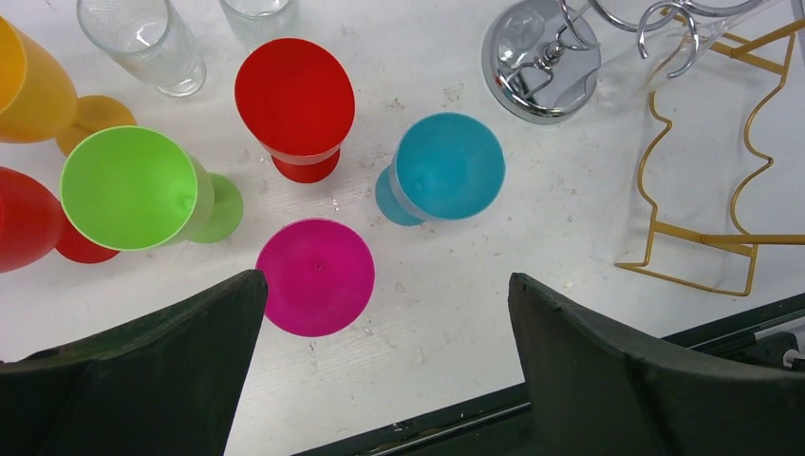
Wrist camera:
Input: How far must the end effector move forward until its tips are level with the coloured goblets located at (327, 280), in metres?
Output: 0.075m
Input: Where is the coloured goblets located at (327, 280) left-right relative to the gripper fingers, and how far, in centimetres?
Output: Left by 4.6cm
